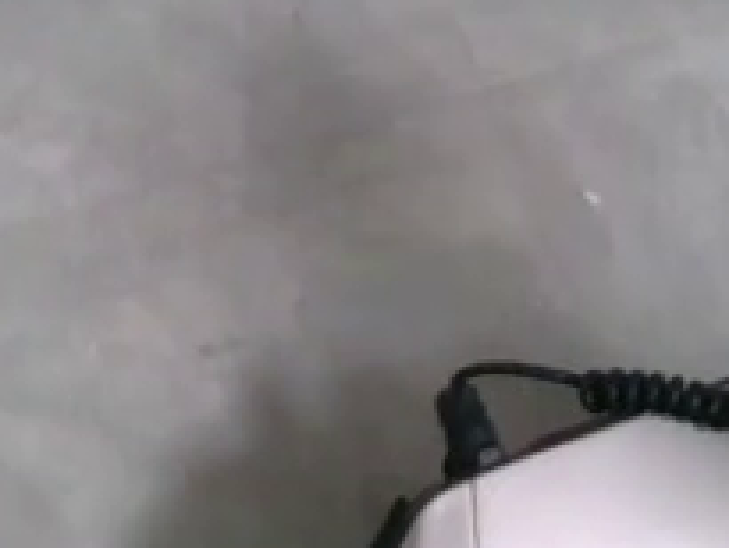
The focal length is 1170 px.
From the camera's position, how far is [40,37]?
87.0 cm

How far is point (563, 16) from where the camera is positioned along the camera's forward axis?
36.70 inches

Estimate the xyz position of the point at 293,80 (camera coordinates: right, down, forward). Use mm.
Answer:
(-57, -149, 890)

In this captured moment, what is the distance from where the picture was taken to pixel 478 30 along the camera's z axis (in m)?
0.920

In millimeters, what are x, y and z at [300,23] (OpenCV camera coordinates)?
(-52, -196, 902)

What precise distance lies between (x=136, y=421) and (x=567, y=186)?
0.361 meters

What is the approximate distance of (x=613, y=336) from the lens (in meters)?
0.850

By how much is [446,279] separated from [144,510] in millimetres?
268

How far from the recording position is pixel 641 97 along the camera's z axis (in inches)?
36.03

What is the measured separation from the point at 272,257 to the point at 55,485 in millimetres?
219

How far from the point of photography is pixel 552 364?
0.834m

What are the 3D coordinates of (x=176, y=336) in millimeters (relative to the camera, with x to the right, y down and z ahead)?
(-134, 43, 815)

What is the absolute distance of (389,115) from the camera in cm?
88.9

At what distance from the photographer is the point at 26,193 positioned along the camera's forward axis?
2.739ft

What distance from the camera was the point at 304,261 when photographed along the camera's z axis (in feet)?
2.770

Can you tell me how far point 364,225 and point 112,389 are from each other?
217mm

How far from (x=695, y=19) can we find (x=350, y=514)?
482mm

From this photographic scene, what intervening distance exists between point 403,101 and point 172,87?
17.7cm
